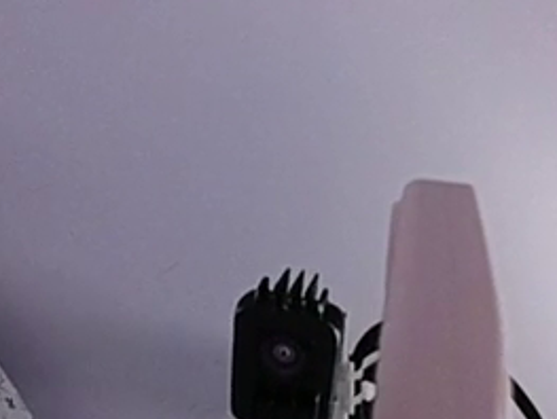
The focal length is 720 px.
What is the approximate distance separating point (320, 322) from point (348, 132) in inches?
20.44

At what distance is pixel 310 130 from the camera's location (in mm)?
732

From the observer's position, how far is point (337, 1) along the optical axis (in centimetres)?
72.4

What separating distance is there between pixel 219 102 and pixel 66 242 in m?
0.213

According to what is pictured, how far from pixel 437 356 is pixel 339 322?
0.568 feet

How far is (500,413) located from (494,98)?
0.716 m

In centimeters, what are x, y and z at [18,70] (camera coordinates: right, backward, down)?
(-27.8, -72.7, -14.5)

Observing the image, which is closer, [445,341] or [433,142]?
[445,341]

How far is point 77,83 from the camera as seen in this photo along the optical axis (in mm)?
728

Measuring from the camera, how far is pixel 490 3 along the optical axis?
2.378 feet

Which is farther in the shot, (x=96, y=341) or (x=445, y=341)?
(x=96, y=341)

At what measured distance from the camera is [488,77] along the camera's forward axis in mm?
730

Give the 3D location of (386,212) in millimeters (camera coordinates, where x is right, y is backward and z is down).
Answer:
(111, -737, 3)

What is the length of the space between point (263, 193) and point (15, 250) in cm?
27.1

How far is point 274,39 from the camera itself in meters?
0.727

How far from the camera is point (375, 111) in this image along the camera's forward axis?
73.2 cm

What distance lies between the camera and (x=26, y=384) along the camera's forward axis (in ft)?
2.405

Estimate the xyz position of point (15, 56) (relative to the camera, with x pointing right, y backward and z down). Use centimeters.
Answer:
(-28.2, -72.7, -16.1)

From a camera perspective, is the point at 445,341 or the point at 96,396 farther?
the point at 96,396

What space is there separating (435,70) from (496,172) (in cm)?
12.6

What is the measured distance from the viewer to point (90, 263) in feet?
2.422
